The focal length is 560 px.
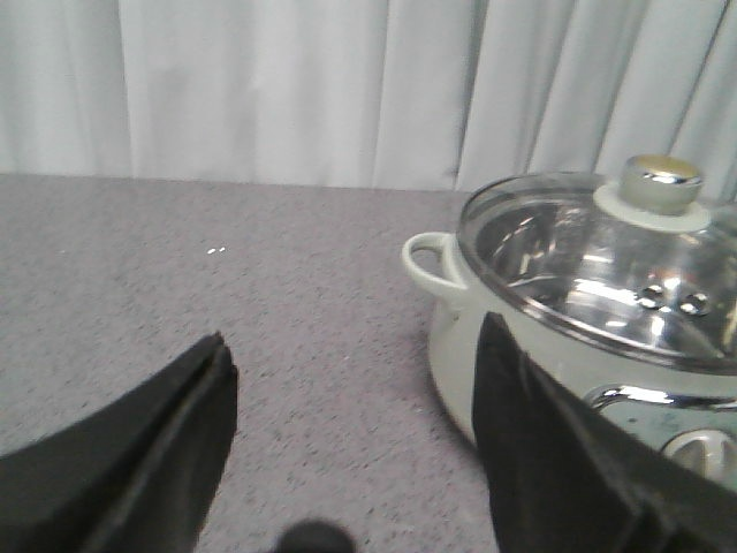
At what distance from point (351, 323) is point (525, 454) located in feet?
1.387

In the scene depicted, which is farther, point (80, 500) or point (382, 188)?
point (382, 188)

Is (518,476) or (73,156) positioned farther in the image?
(73,156)

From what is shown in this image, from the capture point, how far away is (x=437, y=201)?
0.753 m

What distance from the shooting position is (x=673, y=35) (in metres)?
0.689

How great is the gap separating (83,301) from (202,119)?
0.292m

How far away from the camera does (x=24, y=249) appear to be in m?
0.588

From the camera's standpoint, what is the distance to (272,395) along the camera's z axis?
43.0 centimetres

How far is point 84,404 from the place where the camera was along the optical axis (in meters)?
0.413

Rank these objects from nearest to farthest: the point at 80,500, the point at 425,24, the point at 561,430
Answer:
1. the point at 80,500
2. the point at 561,430
3. the point at 425,24

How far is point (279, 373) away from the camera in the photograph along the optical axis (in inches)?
17.78

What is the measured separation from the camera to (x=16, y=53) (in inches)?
26.00

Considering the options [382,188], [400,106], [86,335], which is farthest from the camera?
[382,188]

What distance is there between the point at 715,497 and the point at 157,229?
0.639 metres

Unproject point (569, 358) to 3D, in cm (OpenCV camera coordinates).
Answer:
(10.7, 5.8, 30.4)

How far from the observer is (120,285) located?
0.544 metres

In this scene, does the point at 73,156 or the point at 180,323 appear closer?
the point at 180,323

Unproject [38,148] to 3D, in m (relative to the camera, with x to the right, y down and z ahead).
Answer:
(-0.419, -0.130, 0.722)

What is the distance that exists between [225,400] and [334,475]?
0.295m

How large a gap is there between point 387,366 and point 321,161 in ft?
1.214

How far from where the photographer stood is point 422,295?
0.558 meters

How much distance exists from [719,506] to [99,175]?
0.796 m

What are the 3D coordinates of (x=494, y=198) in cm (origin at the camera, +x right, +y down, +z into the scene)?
(9.7, -4.1, 43.9)
